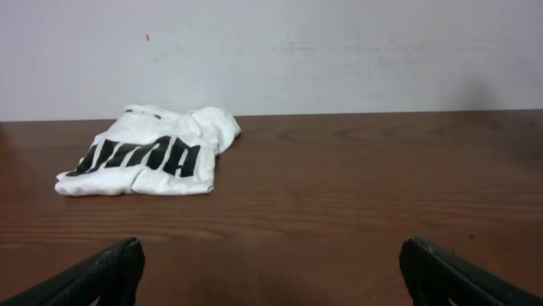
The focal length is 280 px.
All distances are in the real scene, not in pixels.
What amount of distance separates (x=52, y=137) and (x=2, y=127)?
0.459ft

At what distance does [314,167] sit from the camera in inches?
17.17

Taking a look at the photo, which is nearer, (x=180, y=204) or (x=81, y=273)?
(x=81, y=273)

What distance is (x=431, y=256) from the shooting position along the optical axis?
79 millimetres

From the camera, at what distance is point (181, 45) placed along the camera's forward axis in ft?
1.765

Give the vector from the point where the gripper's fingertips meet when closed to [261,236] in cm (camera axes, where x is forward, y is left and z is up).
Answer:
(22.2, 1.3, -6.2)

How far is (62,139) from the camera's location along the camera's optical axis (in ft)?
1.706

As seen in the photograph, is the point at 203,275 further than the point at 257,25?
No

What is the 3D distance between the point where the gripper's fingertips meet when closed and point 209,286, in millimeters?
203

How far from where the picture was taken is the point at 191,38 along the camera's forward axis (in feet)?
1.747

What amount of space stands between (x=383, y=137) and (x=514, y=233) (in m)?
0.249

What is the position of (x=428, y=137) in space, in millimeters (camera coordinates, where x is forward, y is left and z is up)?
(523, -296, 31)

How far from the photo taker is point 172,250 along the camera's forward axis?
0.300m

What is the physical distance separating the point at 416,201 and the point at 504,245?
9.9 cm

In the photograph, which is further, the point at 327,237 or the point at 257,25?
the point at 257,25

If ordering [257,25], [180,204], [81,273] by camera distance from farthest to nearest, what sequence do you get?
[257,25]
[180,204]
[81,273]

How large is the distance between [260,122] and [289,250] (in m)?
0.334

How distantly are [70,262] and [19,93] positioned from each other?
485mm

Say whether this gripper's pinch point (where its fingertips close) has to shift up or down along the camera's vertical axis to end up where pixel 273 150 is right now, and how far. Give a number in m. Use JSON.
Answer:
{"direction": "up", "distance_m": 0.039}

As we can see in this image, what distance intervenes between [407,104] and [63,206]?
0.661 meters

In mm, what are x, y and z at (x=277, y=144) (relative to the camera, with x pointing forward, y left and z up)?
(503, -8, 18)

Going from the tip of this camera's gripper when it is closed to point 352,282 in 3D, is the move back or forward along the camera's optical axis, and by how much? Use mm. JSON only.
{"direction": "forward", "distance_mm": 172}

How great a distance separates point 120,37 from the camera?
1.726 ft

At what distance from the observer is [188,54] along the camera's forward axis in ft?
1.797

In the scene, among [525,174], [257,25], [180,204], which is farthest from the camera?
[257,25]

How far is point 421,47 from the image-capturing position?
0.557 metres

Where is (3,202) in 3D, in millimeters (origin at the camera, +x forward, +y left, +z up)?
(366, 361, -65)
